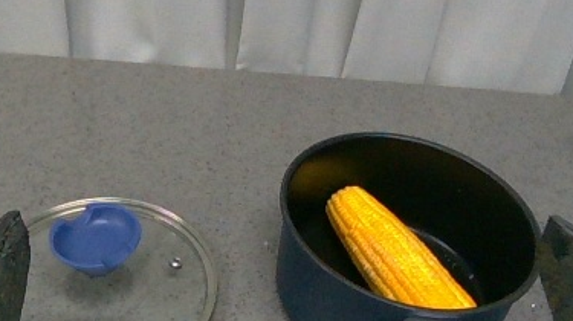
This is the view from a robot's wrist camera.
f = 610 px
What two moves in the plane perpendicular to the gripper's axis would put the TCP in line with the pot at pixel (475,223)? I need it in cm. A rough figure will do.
You'd move 18 cm to the right and 22 cm down.
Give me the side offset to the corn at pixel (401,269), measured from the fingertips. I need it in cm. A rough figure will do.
Close to 10 cm to the right.
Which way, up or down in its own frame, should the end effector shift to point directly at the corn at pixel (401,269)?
Move down.
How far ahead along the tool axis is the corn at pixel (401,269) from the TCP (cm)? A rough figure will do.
21 cm or so.
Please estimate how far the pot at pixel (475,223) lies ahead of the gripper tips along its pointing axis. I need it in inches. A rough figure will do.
Roughly 11 in ahead of the tips.
